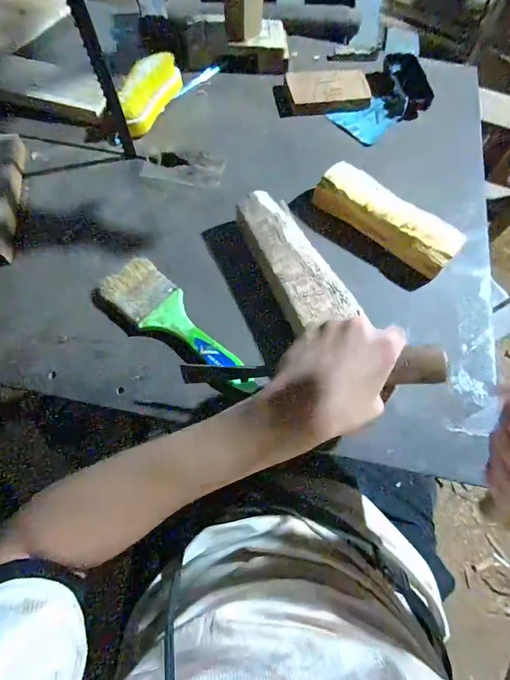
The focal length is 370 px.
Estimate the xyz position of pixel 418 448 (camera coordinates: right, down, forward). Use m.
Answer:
(0.161, 0.107, 0.365)

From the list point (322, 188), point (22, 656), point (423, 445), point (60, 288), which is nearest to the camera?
point (22, 656)

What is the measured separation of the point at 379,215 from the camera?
1.387ft

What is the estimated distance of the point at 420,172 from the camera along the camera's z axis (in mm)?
723

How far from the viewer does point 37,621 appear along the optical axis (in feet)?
0.770

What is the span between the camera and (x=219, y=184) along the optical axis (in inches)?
18.76

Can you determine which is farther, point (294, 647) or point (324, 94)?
point (324, 94)

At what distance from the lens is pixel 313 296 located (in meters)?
0.378

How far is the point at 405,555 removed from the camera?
44.7 centimetres

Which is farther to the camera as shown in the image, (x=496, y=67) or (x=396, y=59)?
(x=496, y=67)

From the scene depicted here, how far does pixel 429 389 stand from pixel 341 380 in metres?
0.162

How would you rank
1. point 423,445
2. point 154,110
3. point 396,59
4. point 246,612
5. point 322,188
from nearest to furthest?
point 246,612 → point 423,445 → point 322,188 → point 154,110 → point 396,59

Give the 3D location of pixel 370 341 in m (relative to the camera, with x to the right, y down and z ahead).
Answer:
(0.086, 0.001, 0.278)

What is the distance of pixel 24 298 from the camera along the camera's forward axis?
1.260ft

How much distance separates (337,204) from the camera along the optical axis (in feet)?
1.468

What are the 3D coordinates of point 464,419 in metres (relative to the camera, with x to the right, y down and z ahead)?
(0.211, 0.080, 0.375)

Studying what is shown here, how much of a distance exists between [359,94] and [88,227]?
42.4 centimetres

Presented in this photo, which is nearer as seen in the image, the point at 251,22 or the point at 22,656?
the point at 22,656

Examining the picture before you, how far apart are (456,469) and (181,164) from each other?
476mm

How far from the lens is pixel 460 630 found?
0.903m

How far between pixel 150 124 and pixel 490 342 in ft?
1.668

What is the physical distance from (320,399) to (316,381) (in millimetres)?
14

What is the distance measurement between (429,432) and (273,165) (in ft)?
1.247
